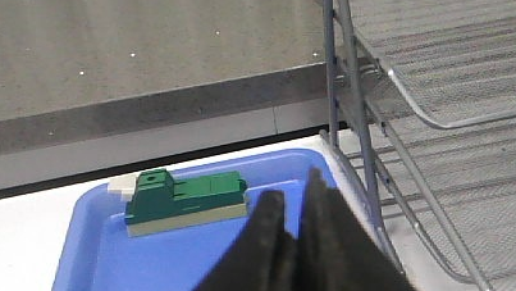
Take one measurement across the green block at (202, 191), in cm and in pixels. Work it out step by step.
True span ≈ 11.6 cm
Endpoints: (126, 206), (245, 184)
Span in pixels = sqrt((245 - 126)^2 + (206 - 184)^2) = 121 px
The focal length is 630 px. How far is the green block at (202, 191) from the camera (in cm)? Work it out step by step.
Depth = focal length * true span / span in pixels = 630 * 11.6 / 121 = 60.4 cm
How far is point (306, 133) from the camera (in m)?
0.785
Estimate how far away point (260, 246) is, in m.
0.097
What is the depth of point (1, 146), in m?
0.702
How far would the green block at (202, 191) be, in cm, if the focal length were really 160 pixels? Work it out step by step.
Depth = focal length * true span / span in pixels = 160 * 11.6 / 121 = 15.3 cm
